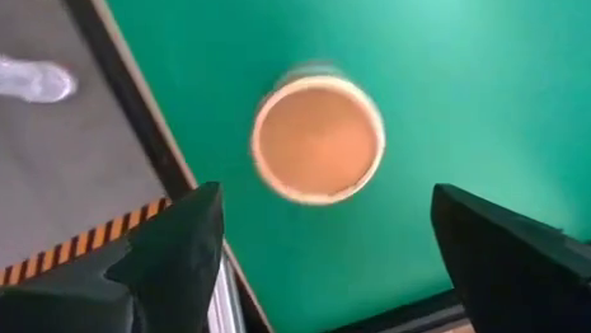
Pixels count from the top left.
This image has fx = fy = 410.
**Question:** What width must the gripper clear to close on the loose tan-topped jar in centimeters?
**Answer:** 6.0cm.

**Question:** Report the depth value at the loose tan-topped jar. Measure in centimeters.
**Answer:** 18.6cm.

